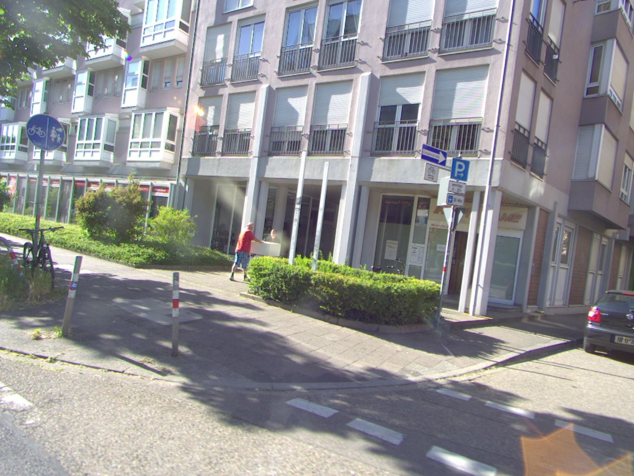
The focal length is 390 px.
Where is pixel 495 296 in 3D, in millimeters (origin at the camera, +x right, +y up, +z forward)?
(5695, -1792, 12362)

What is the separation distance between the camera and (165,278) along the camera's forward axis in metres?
9.88

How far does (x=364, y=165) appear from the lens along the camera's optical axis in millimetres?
12093

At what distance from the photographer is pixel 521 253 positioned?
12233 millimetres

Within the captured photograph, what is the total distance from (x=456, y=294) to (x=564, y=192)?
194 inches

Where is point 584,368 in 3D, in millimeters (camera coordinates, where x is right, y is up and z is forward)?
(4900, -2301, 7039)

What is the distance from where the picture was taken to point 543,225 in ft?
41.2

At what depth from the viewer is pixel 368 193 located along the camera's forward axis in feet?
40.3

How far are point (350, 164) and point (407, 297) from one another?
6.12 metres

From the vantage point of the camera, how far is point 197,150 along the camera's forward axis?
53.9 feet

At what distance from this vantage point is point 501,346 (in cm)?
750

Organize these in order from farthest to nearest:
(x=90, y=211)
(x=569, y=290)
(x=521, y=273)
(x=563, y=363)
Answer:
(x=569, y=290)
(x=90, y=211)
(x=521, y=273)
(x=563, y=363)

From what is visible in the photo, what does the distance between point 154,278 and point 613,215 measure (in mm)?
16598

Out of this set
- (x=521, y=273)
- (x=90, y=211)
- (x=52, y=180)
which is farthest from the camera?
(x=52, y=180)

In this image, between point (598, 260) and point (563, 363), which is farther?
point (598, 260)

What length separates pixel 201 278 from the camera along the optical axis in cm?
1071

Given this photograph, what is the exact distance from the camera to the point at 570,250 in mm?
14789

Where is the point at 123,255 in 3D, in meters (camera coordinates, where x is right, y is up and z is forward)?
(-5.56, -0.49, 11.30)

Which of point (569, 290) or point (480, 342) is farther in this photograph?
point (569, 290)

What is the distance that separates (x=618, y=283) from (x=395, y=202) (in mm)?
13992

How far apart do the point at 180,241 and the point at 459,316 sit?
970 centimetres

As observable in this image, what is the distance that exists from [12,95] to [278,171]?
8021 millimetres

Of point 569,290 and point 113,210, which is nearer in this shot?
point 113,210
